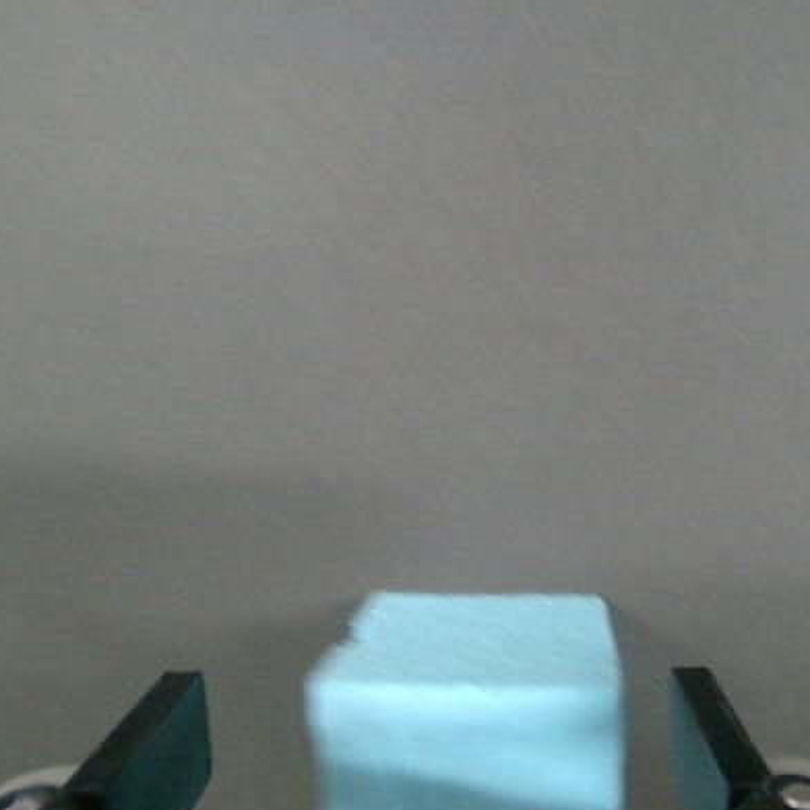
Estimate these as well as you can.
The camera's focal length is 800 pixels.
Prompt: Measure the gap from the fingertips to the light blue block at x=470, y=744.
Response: approx 1.0 cm

